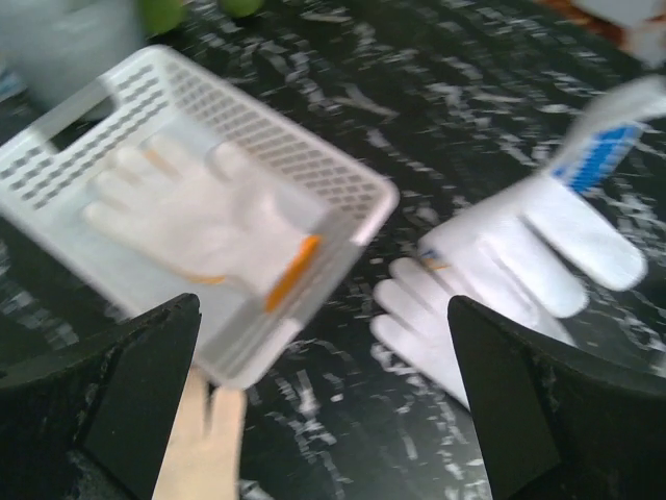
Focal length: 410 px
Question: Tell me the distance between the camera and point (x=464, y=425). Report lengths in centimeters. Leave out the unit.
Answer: 34.8

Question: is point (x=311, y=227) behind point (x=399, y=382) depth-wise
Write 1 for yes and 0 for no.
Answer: 1

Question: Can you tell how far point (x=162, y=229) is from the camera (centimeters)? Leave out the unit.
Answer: 39.6

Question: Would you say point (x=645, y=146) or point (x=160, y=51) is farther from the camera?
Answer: point (x=645, y=146)

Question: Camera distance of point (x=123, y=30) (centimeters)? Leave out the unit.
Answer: 42.7

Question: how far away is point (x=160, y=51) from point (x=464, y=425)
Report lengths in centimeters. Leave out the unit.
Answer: 45.2

